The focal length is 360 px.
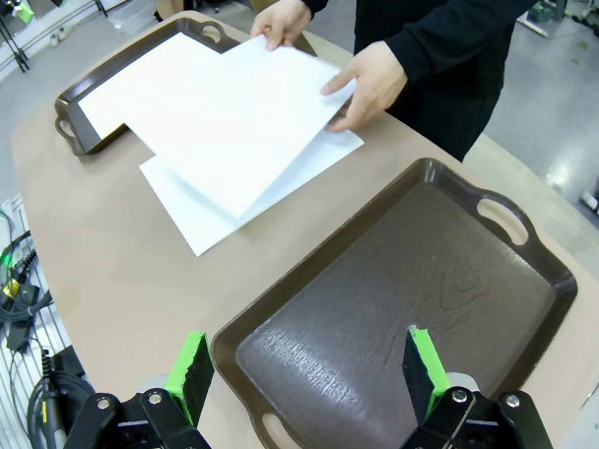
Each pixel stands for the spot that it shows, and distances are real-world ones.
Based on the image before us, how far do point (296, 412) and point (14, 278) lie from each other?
689mm

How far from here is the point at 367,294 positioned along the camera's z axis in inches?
15.90

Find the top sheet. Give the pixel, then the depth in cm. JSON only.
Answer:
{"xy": [233, 112], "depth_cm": 48.3}

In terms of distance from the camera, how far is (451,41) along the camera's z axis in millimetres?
404

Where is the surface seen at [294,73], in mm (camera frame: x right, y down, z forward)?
(-9, -239, 528)

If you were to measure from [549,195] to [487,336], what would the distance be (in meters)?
1.538

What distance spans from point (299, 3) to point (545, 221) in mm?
1495

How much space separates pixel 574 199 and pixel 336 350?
1770 millimetres

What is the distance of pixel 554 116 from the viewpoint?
1737 millimetres

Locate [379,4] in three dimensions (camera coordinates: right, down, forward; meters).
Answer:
(0.147, -0.409, 0.560)

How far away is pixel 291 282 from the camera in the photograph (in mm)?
406

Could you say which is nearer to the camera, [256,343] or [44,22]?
[256,343]

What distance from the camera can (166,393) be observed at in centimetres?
9.1

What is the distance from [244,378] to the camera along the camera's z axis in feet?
1.204

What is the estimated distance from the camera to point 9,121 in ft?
7.768

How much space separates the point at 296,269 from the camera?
405 millimetres

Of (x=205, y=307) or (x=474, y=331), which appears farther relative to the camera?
(x=205, y=307)

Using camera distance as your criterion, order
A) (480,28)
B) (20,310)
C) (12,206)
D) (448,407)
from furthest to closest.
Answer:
(12,206)
(20,310)
(480,28)
(448,407)
